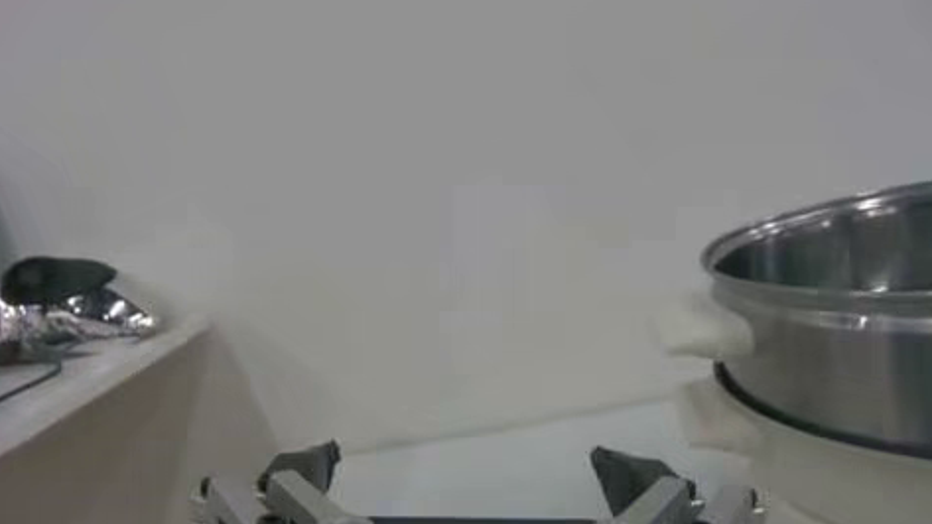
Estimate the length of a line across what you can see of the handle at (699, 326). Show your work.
True size ≈ 5.6 cm
Edges: (653, 326), (749, 326)
Apparent size = 749 - 653 = 96 px
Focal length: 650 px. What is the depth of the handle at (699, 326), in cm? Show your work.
Depth = focal length * true size / apparent size = 650 * 5.6 / 96 = 37.9 cm
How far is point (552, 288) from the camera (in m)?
0.735
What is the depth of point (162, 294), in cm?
79.4
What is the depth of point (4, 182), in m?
0.796
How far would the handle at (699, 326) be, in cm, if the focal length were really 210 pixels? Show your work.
Depth = focal length * true size / apparent size = 210 * 5.6 / 96 = 12.2 cm
